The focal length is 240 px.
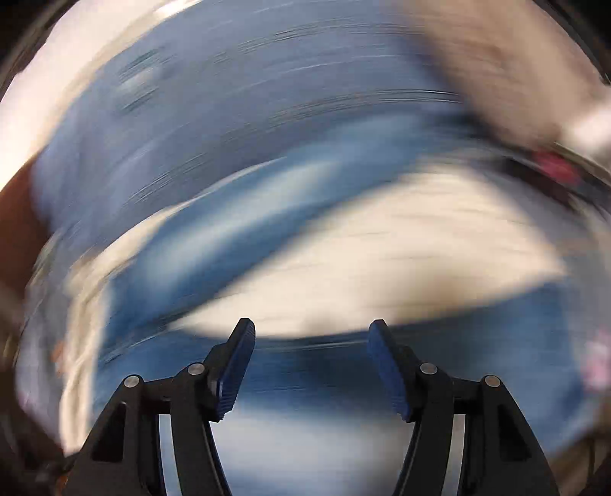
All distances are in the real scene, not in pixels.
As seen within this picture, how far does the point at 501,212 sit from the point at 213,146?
43.4 centimetres

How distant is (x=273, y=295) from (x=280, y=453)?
13.7 centimetres

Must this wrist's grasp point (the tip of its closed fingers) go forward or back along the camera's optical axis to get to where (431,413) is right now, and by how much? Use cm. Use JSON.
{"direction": "back", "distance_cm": 7.6}

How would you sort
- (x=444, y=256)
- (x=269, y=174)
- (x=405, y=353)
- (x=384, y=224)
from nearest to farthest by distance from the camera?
(x=405, y=353)
(x=444, y=256)
(x=384, y=224)
(x=269, y=174)

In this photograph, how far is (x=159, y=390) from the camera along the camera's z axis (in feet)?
0.218

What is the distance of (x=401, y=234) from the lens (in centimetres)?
20.9

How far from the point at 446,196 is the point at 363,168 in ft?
0.367

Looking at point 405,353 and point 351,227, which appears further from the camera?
point 351,227

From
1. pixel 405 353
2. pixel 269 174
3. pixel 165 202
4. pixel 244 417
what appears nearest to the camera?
pixel 405 353

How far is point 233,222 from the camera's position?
0.281 m

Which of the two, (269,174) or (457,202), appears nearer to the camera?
(457,202)

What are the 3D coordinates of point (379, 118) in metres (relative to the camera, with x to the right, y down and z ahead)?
(0.123, -0.234, 0.338)

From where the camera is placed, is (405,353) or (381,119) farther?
(381,119)

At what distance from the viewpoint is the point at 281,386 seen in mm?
152

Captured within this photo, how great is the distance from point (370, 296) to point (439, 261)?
0.068m

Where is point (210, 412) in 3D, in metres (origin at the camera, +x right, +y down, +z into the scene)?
(-0.034, 0.054, 0.064)

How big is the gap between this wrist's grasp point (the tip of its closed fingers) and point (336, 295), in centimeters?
6.9

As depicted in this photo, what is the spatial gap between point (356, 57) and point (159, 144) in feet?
1.256

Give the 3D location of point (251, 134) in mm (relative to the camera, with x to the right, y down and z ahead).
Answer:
(-93, -207, 353)

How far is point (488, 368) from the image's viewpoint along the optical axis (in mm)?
111

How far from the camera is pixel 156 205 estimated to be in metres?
0.406

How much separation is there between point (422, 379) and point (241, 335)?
0.081 m

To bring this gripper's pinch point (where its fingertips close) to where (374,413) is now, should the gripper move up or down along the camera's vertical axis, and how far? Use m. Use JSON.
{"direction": "down", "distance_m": 0.063}

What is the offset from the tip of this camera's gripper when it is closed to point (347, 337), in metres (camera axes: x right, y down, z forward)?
(0.029, 0.023, 0.037)

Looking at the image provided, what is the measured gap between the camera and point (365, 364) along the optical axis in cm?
14.7

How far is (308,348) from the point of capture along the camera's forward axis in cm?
16.9

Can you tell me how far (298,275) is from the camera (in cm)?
22.0
